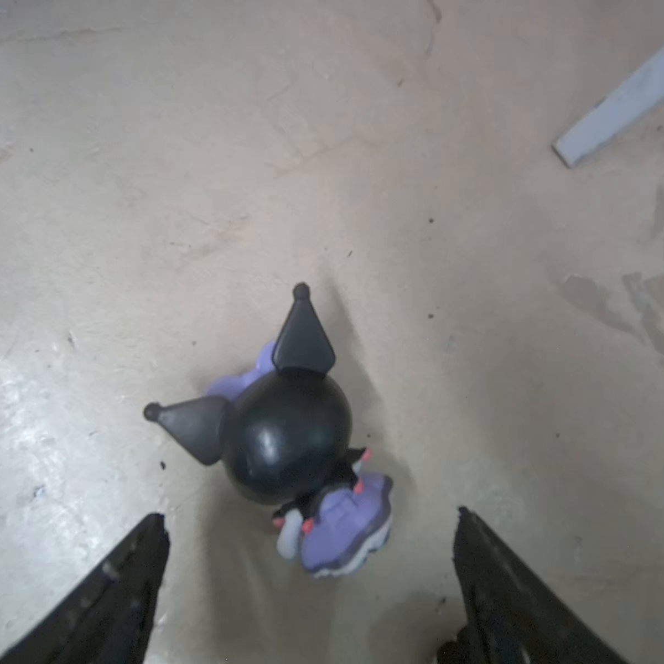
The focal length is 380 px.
How far ahead of your fingertips is the black-and-purple toy at (285, 437), counting only the way the gripper faces, in cm?
0.8
am I lined up on the black-and-purple toy at (285, 437) to within 1 cm
Reply YES or NO.
NO
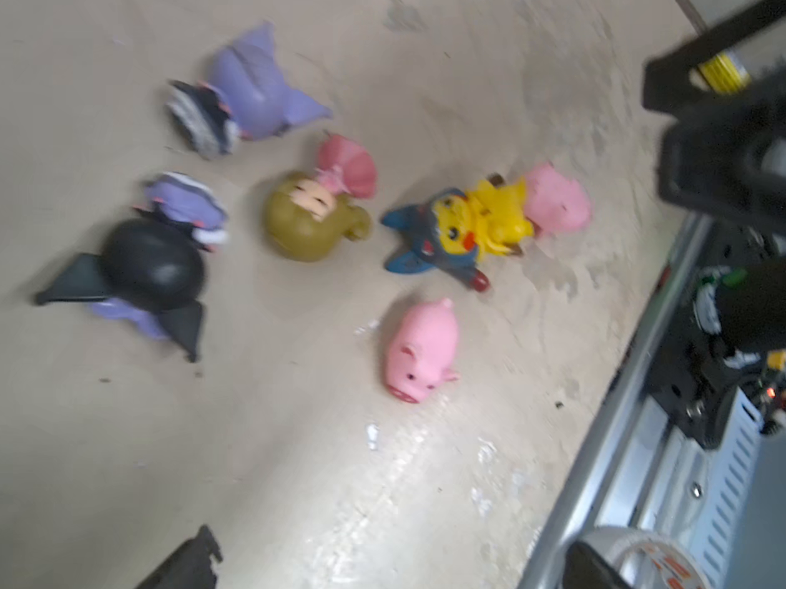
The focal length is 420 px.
How far ahead of your fingertips is the blue hood at (421, 235), counting only the way the gripper faces, in cm?
14.6
